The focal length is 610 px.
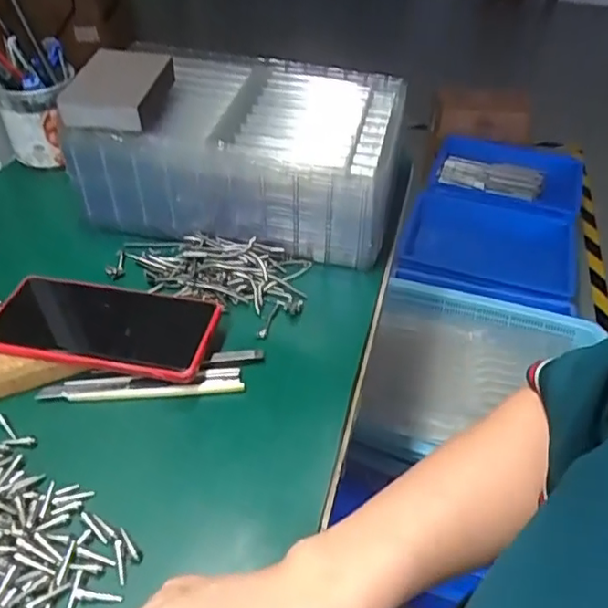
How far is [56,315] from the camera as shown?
0.745 m

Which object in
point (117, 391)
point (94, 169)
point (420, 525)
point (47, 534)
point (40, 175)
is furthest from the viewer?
point (40, 175)

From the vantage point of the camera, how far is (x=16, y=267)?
654mm

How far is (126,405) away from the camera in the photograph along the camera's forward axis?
432 mm

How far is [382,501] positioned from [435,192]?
1.368m

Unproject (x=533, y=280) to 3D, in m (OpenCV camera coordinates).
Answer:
(0.594, -0.060, 1.573)

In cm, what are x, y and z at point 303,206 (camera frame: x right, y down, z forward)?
(0.0, -8.0, 50.0)

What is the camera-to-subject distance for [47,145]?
0.591 m

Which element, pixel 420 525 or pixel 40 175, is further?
pixel 40 175

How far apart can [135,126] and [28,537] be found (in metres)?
0.304

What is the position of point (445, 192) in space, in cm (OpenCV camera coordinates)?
(37.0, -29.3, 159.5)

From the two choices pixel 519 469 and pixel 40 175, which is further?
pixel 40 175

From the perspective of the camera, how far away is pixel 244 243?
0.533 m

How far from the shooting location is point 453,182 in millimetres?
1683

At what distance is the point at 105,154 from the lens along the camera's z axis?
1.624 ft

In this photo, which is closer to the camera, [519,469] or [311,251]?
[519,469]

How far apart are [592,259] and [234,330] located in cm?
144.8

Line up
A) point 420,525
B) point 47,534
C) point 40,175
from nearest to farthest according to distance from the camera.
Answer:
point 420,525 < point 47,534 < point 40,175

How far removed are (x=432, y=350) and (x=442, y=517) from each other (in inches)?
21.17

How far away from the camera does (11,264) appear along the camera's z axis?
65.1cm

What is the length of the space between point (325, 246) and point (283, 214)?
46 mm

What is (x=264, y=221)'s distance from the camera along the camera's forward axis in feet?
1.693
